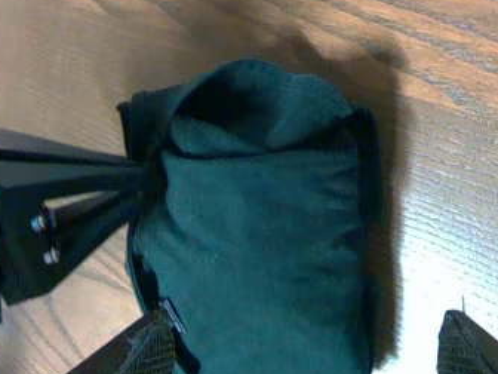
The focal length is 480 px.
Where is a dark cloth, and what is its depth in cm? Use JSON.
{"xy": [255, 138], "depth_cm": 22.5}
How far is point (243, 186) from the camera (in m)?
0.221
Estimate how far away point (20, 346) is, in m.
0.398
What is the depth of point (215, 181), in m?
0.224
